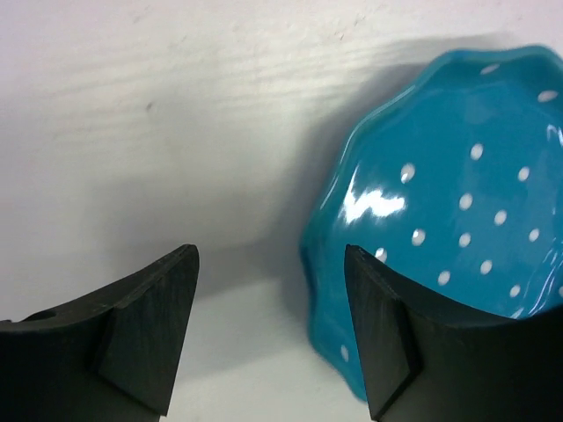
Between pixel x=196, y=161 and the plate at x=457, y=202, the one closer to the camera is pixel x=196, y=161.
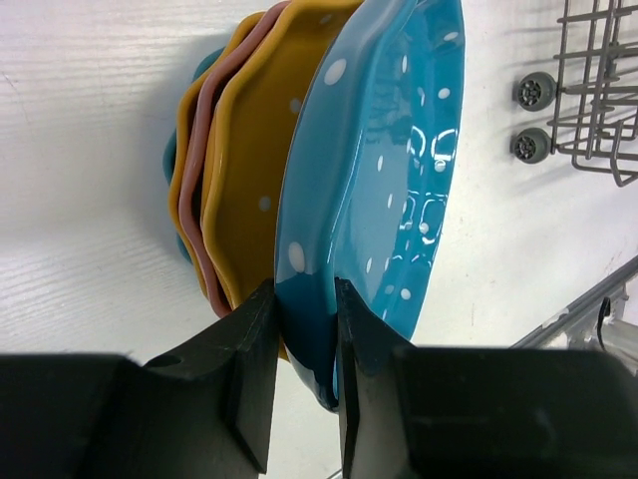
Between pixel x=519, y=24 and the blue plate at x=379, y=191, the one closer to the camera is the blue plate at x=379, y=191.
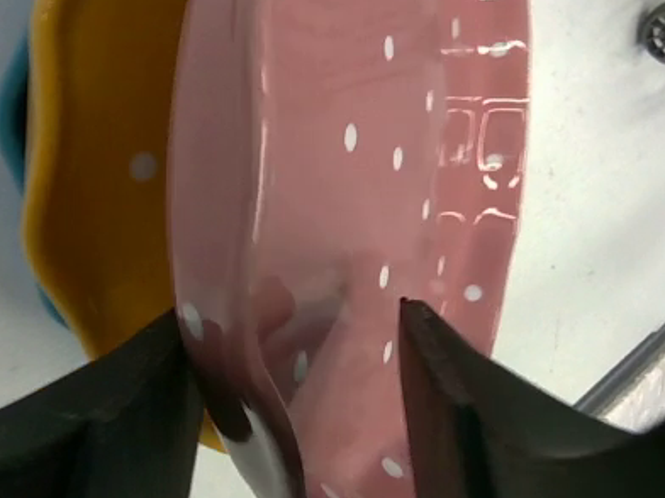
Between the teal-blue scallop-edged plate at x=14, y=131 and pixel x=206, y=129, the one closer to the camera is pixel x=206, y=129.
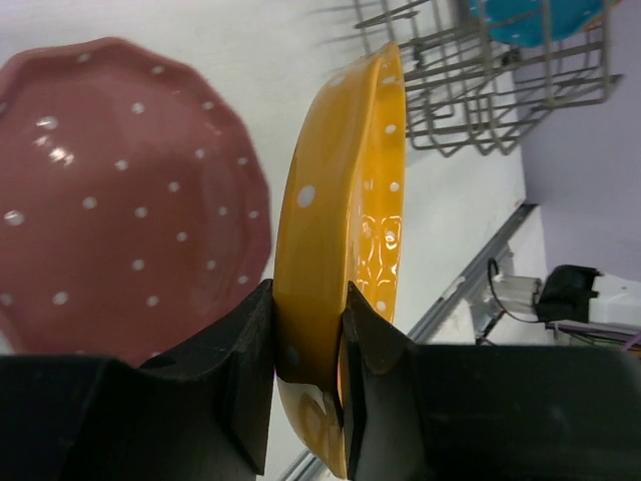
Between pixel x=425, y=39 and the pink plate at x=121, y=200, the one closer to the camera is the pink plate at x=121, y=200.
